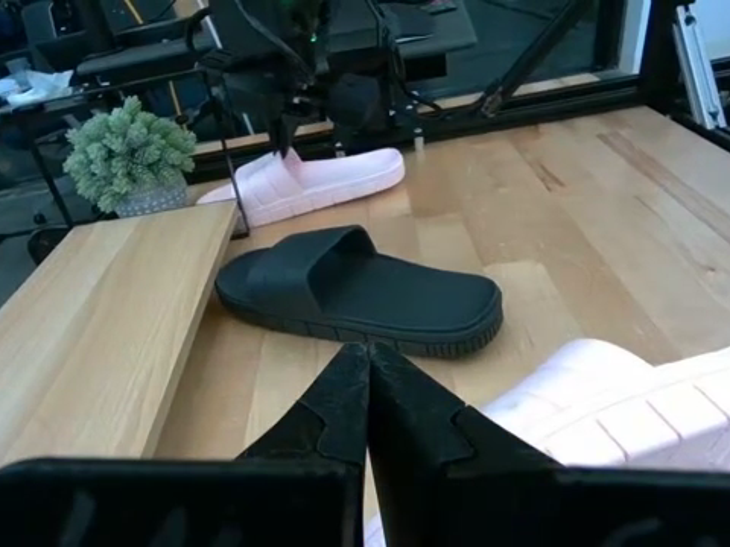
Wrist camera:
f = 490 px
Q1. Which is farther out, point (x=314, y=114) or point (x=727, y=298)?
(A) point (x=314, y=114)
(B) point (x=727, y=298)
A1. A

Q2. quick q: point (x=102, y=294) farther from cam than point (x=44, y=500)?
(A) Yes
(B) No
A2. A

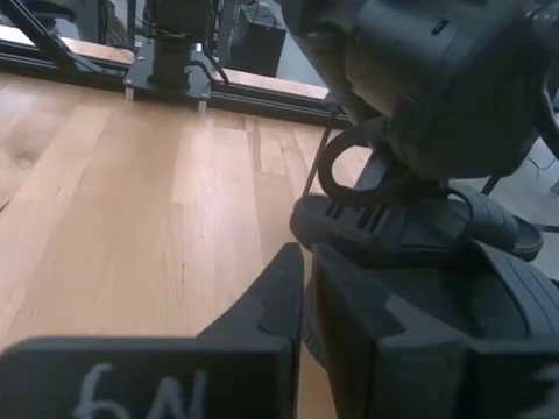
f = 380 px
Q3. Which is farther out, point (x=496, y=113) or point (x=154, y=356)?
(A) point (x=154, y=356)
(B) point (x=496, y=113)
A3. B

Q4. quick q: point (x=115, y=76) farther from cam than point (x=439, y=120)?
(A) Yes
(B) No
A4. A

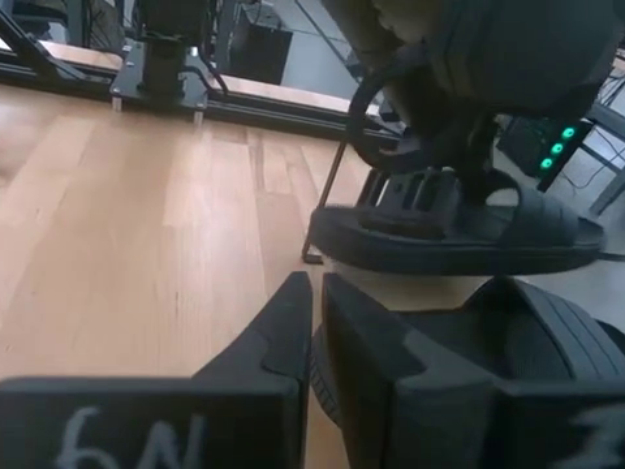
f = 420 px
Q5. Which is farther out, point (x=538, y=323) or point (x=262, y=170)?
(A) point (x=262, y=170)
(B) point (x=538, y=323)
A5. A

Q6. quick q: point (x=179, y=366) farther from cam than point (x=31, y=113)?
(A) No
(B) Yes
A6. A

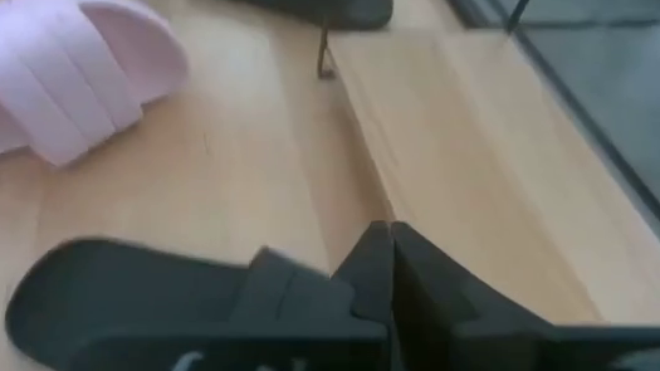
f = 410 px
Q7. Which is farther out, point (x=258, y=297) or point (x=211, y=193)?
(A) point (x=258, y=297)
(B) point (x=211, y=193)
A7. B

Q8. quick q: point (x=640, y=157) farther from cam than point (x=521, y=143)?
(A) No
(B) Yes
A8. B

